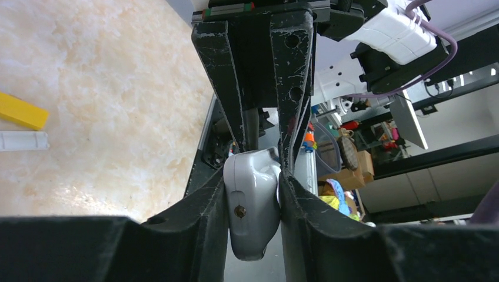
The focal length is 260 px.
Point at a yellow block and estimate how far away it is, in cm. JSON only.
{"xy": [19, 111], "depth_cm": 29.8}
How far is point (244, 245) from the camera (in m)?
0.109
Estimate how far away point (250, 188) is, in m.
0.110
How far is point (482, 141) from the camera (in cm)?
354.6
